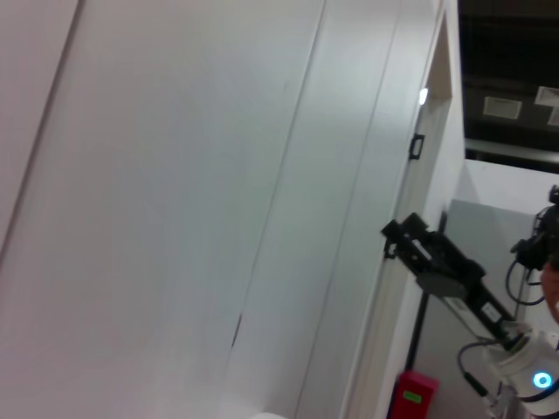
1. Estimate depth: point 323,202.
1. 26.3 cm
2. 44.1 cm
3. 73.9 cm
3
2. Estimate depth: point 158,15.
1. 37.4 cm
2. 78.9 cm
1
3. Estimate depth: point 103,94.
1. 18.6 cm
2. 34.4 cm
2
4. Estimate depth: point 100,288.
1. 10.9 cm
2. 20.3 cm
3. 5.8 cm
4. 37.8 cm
4
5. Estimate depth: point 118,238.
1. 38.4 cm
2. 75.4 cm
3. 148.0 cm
1
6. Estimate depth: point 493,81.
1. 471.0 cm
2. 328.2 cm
2
